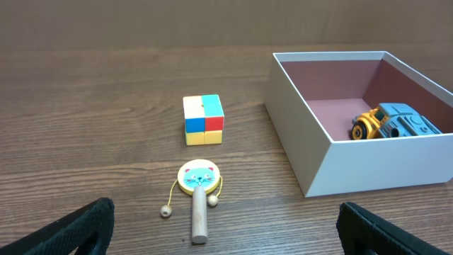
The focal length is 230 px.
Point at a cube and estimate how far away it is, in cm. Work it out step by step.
Position in the image: (213, 135)
Edge pixels: (204, 137), (221, 137)
Size in pixels = 221 − 204 = 17 px
Actual size ≈ 2.4 cm
Distance = focal length × actual size ÷ size in pixels = 230 × 2.4 ÷ 17 = 32.5 cm
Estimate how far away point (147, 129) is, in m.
0.34
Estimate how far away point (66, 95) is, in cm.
39.8
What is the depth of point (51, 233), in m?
0.06
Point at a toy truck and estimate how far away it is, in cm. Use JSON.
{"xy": [392, 120], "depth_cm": 27.7}
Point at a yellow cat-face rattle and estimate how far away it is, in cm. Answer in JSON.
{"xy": [199, 180], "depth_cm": 26.6}
